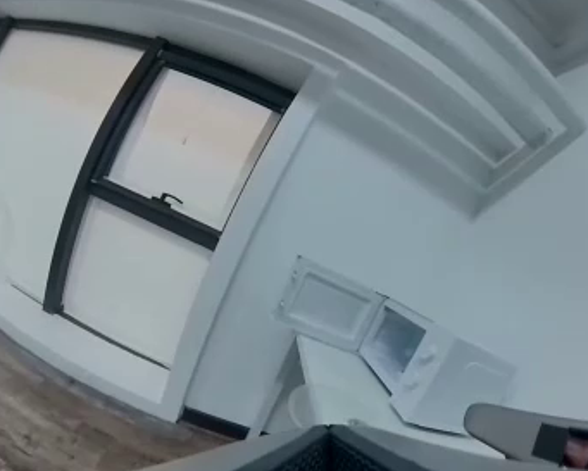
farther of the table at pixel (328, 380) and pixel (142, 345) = pixel (142, 345)
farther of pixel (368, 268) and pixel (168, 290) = pixel (168, 290)
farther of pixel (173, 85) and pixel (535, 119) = pixel (173, 85)
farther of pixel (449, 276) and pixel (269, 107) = pixel (269, 107)
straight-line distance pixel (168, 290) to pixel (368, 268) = 103 centimetres
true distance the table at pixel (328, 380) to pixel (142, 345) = 123 centimetres
